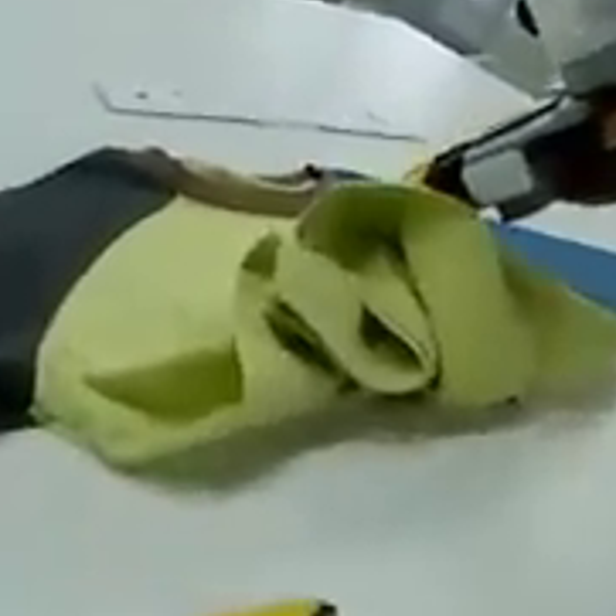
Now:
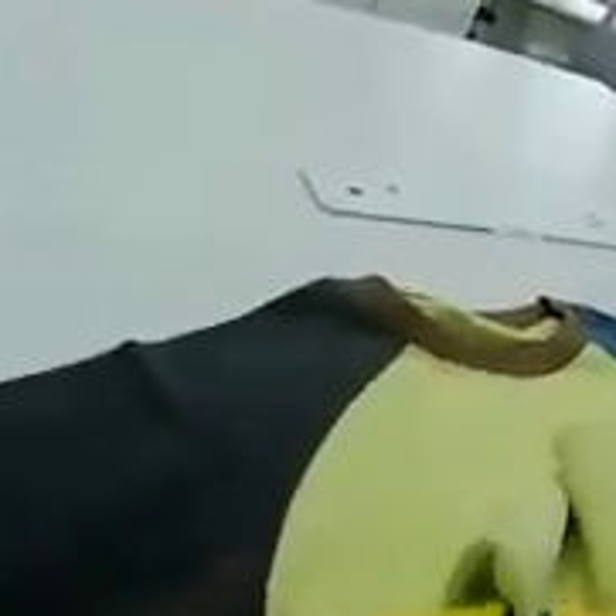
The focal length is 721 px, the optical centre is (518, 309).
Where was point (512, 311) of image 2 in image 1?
[280, 176]
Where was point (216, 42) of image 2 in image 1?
out of view
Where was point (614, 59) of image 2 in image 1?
[424, 10]
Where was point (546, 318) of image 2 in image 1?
[309, 179]
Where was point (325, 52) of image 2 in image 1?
[124, 0]
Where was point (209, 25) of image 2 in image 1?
out of view
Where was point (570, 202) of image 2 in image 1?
[348, 104]
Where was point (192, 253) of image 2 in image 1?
out of view
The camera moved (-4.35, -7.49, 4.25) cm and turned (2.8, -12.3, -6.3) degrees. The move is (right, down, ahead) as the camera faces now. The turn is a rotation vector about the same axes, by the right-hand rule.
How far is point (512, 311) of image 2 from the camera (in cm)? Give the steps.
Same point in image 1: (280, 176)
Lens distortion: too large to triangulate
Depth ≈ 41.6 cm
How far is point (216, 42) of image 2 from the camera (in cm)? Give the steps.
Same point in image 1: out of view, so can't triangulate
Depth ≈ 60.0 cm
